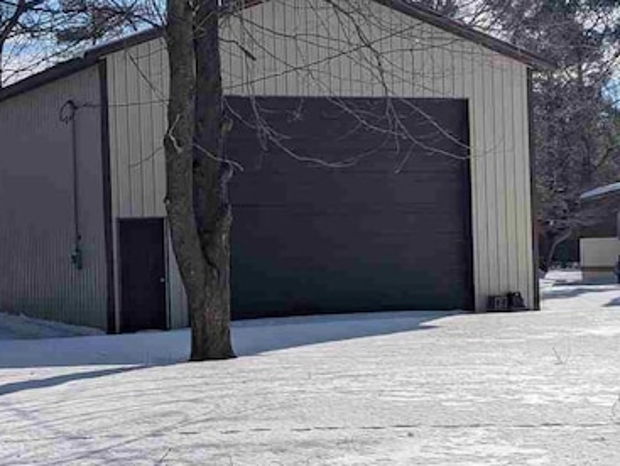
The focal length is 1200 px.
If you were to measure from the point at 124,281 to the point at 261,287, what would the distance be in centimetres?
241

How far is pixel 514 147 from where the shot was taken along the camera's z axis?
21.6 m

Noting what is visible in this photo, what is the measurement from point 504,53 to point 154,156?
22.0ft

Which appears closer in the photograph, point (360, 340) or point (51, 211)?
point (360, 340)

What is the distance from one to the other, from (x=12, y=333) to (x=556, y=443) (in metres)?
14.9

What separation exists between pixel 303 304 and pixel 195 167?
776cm

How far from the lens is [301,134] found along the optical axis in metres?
20.0

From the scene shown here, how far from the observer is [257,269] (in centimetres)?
1969

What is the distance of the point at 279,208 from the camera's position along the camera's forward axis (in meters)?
19.8

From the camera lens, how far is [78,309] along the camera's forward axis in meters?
19.6

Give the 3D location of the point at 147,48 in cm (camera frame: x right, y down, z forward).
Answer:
(-253, -289, 1863)

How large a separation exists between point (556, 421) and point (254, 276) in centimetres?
1242

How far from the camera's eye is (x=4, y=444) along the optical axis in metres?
7.06

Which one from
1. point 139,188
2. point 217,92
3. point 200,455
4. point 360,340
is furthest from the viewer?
point 139,188

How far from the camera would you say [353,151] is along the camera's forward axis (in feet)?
66.9

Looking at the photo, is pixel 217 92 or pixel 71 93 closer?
pixel 217 92

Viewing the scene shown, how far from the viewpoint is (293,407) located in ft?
26.9

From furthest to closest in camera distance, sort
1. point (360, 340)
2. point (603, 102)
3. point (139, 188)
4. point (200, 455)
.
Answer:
point (603, 102)
point (139, 188)
point (360, 340)
point (200, 455)

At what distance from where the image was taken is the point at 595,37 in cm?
4410

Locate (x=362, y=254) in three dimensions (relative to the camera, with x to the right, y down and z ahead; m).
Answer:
(0.89, 0.36, 20.49)

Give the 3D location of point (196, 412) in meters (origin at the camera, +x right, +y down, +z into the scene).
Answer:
(-0.76, 1.21, 8.03)

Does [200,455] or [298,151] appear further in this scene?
[298,151]

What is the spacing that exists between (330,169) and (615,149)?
25.3 metres
